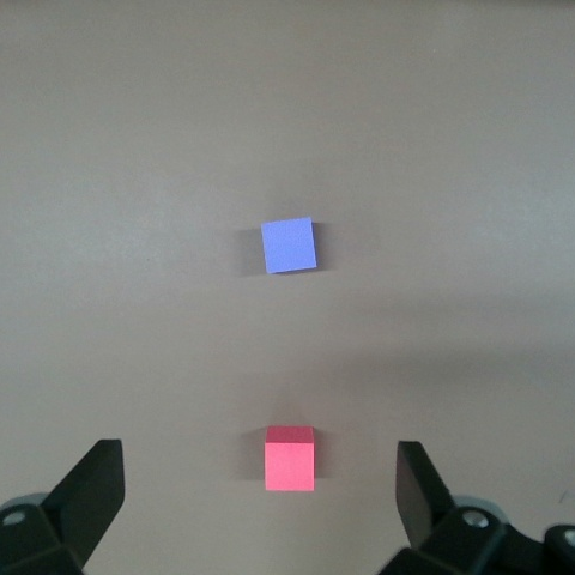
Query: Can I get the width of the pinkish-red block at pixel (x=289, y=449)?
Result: 6.0 centimeters
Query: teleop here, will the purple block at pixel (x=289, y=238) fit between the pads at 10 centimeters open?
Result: yes
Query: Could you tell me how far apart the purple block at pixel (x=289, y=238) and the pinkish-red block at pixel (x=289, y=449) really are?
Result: 26.0 centimeters
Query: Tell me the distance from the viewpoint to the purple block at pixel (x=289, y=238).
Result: 55.2 centimeters
